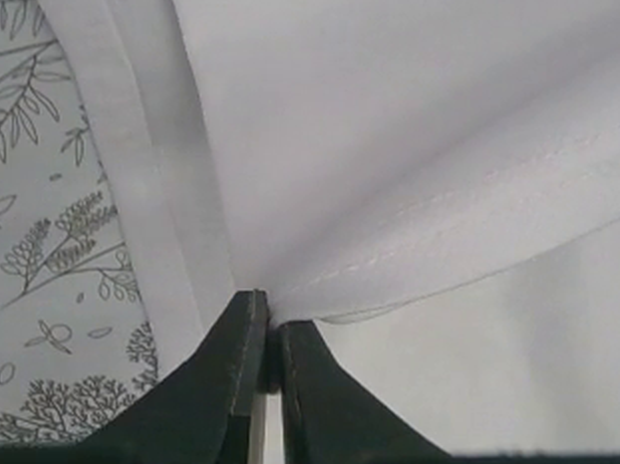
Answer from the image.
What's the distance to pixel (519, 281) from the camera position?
Depth: 23.2 centimeters.
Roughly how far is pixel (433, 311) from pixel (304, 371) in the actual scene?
13.3 centimeters or so.
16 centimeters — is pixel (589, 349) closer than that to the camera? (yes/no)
No.
